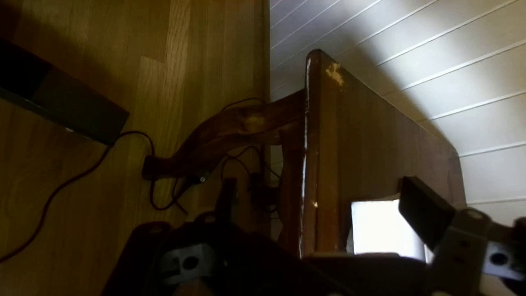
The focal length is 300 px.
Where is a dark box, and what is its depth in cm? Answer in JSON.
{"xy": [69, 94], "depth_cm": 48.9}
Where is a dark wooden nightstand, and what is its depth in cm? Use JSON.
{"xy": [370, 139], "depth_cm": 32.0}
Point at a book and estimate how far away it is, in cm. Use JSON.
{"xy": [373, 226], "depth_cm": 21.0}
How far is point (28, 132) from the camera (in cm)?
56.2
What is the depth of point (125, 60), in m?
0.701
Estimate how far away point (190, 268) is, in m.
0.114
